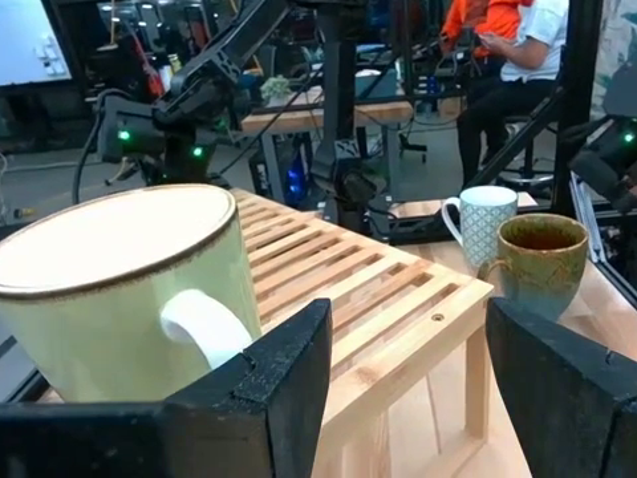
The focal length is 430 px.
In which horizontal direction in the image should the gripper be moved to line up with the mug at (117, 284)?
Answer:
Left
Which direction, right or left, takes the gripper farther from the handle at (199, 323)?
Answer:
Right
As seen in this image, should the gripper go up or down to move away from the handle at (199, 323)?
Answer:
Up
